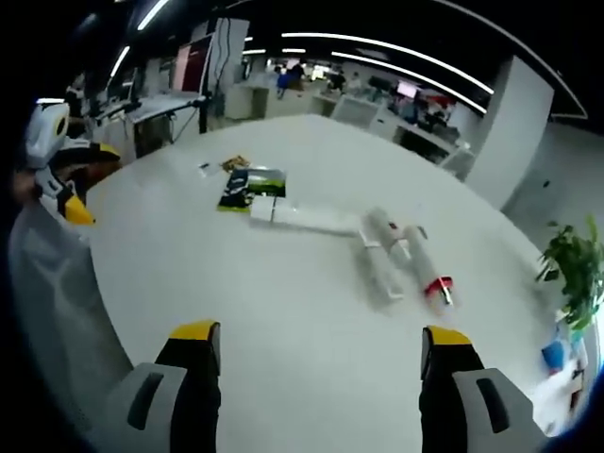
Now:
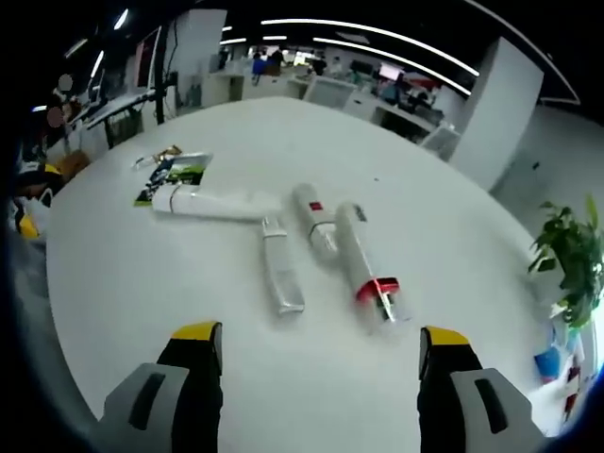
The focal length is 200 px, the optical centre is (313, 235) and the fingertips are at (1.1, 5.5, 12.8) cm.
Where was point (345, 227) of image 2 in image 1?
[414, 242]
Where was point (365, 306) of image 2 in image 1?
[432, 296]
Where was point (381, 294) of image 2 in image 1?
[444, 287]
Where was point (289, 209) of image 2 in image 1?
[367, 226]
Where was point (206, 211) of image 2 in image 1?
[307, 223]
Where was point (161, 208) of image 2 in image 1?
[261, 217]
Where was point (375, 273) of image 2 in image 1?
[439, 273]
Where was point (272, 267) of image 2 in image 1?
[379, 270]
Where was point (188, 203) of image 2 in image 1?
[290, 215]
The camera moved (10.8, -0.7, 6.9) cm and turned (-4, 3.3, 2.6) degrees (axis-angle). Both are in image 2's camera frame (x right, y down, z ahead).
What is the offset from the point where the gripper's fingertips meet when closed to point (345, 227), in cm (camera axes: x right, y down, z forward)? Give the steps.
Same point in image 1: (414, 242)
Lens distortion: too large to triangulate
Depth by eye ≈ 22.9 cm
Right of the camera ≈ 3.8 cm
Down from the camera ≈ -0.8 cm
From the fingertips = (right, down, depth) - fingertips = (3.8, -0.8, 22.9) - (1.1, 5.5, 12.8) = (2.7, -6.3, 10.1) cm
Is that point where the fingertips would close? no
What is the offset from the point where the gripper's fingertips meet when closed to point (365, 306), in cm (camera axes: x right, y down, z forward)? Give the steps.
Same point in image 1: (432, 296)
Lens distortion: too large to triangulate
Depth by eye ≈ 19.5 cm
Right of the camera ≈ 5.5 cm
Down from the camera ≈ 7.5 cm
From the fingertips = (right, down, depth) - fingertips = (5.5, 7.5, 19.5) - (1.1, 5.5, 12.8) = (4.4, 2.0, 6.7) cm
Is that point where the fingertips would close? no
